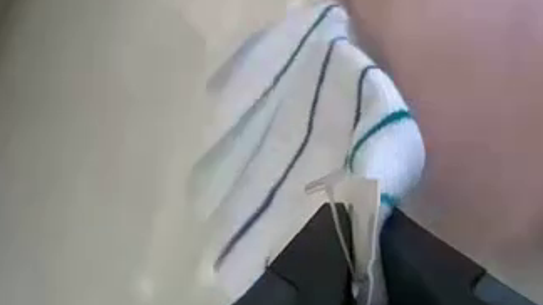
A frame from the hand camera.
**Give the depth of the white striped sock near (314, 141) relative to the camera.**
196 mm

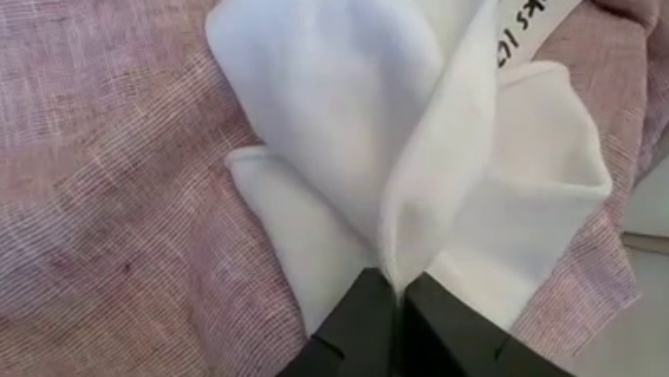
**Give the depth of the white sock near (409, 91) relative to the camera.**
121 mm

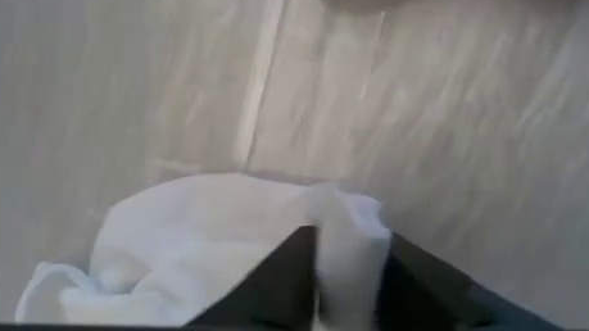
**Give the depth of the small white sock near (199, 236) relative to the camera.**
136 mm

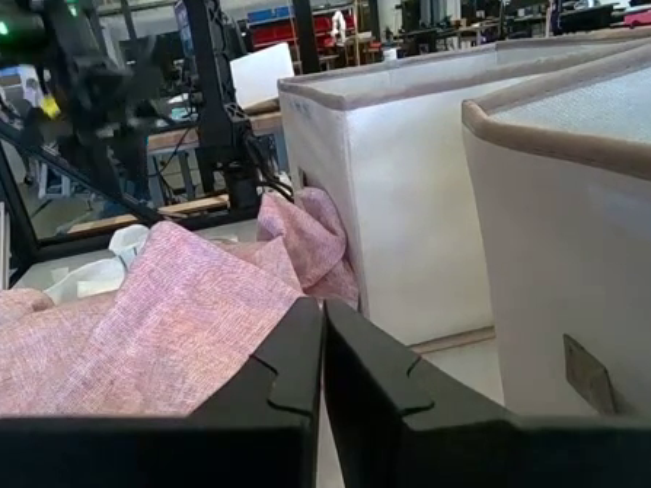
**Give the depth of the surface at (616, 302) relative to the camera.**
170 mm

